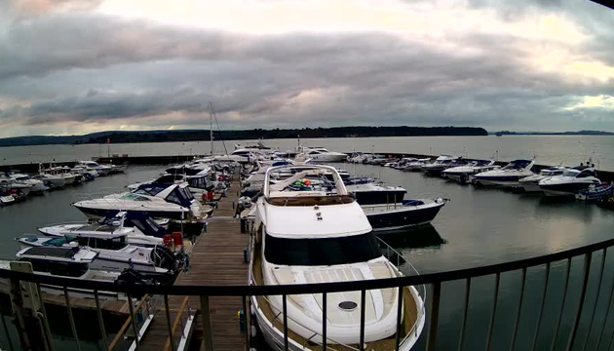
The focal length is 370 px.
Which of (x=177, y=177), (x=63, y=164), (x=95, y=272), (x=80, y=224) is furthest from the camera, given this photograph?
(x=63, y=164)

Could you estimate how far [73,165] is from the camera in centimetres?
6912

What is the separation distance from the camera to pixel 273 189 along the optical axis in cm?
1710

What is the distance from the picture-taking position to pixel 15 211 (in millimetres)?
31647

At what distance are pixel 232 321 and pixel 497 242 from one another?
56.6 feet

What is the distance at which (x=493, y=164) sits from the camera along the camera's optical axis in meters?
51.1

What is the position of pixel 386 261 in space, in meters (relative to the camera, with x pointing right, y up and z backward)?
(1.79, -1.94, -8.30)

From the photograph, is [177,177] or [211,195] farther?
[177,177]

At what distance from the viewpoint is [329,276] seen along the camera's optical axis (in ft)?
24.5

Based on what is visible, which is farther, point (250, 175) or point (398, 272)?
point (250, 175)

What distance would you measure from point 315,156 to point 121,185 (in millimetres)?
27032

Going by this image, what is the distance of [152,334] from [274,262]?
10.9 feet

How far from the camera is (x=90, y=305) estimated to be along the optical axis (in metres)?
11.4

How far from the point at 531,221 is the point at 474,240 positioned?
289 inches

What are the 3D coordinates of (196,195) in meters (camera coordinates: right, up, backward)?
(-9.07, -1.64, -30.19)

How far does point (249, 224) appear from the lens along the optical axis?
18.3 m

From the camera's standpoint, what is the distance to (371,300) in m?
6.50

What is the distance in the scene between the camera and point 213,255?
46.3 ft

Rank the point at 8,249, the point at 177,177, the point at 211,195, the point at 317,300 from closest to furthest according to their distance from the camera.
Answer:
the point at 317,300 → the point at 8,249 → the point at 211,195 → the point at 177,177

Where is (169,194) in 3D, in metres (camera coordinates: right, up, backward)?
(-8.57, -1.18, -22.89)

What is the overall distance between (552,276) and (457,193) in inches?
918

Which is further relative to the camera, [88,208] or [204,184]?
[204,184]

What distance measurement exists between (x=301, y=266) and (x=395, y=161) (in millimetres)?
62880
